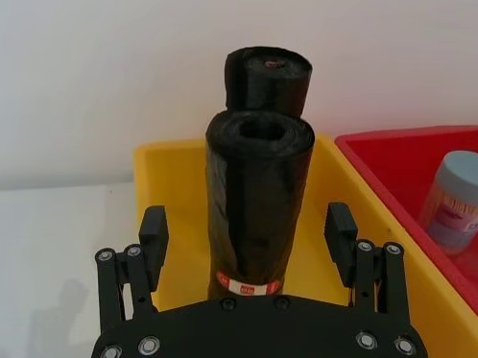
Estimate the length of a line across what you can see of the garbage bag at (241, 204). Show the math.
Physical size ≈ 4.5 cm
Edge pixels: (208, 204), (300, 204)
Size in the image = 300 - 208 = 92 px
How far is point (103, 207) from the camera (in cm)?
39.8
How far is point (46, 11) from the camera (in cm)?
32.8
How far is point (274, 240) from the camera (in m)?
0.188
